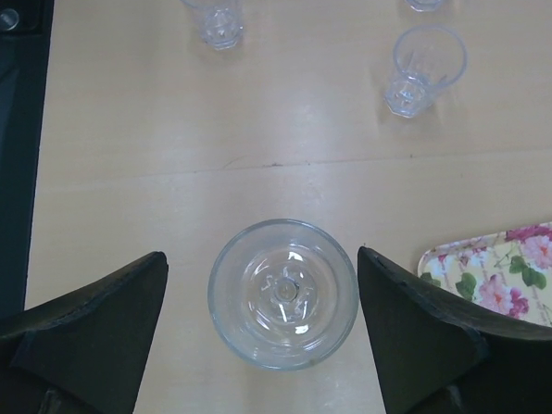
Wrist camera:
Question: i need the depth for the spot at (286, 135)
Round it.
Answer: about 39 cm

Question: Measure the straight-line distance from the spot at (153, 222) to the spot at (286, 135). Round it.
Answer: about 16 cm

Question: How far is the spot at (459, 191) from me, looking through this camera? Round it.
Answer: about 36 cm

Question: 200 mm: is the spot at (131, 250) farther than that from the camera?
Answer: yes

